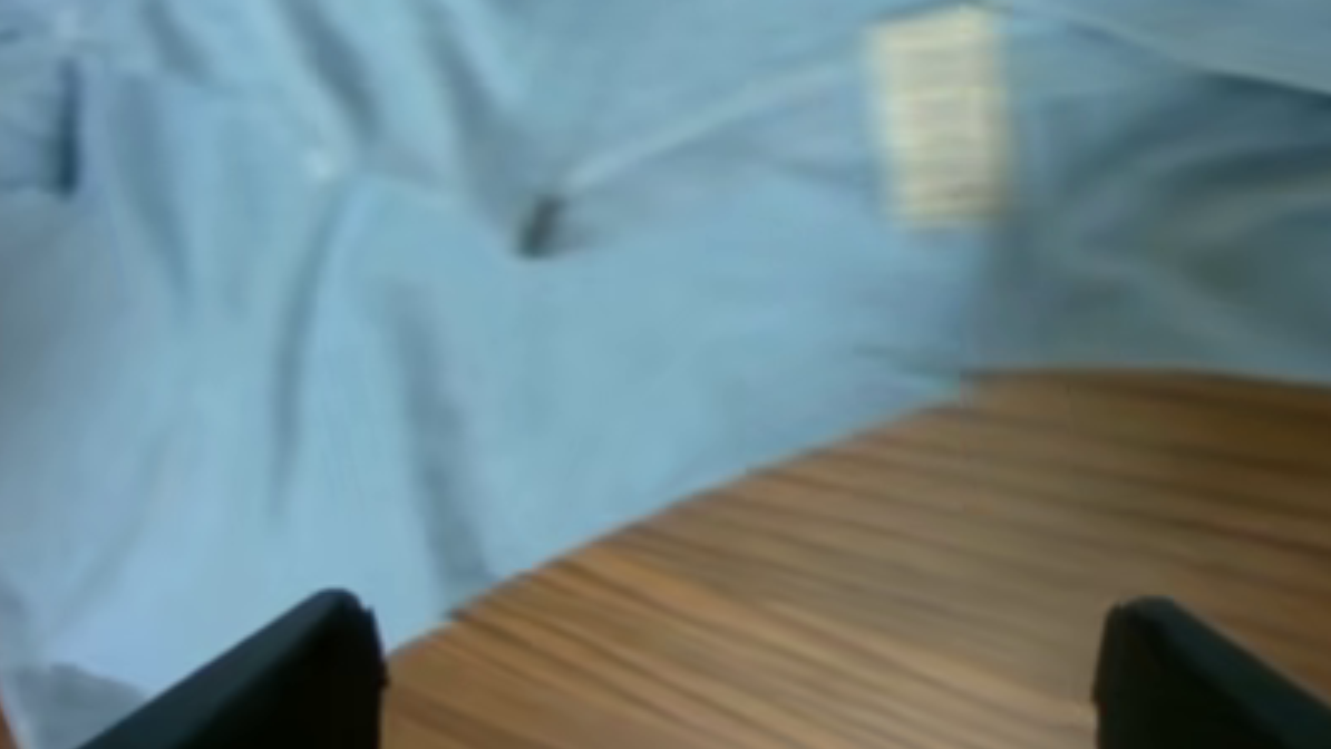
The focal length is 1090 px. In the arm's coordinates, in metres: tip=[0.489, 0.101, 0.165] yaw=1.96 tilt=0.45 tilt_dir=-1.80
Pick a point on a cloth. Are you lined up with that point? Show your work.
Cloth: pixel (570, 65)
Going straight down, the gripper lands at: (1008, 292)
Error right in the picture ≈ -0.116 m
Error up in the picture ≈ 0.051 m
Picture right, in the arm's axes = (cos(yaw), sin(yaw)) = (cos(1.96), sin(1.96)) = (-0.379, 0.925)
Picture up, in the arm's axes = (-sin(yaw), cos(yaw)) = (-0.925, -0.379)
Move = error right * picture right + error up * picture up = -0.116 * (-0.379, 0.925) + 0.051 * (-0.925, -0.379) = (-0.003, -0.127) m
New position = tip + move = (0.489, 0.101) + (-0.003, -0.127) = (0.486, -0.026) m
Distance to move = sqrt((-0.003)^2 + (-0.127)^2) = 0.127 m
Lined up (within 0.02 m)? 0.127 >= 0.02, so no
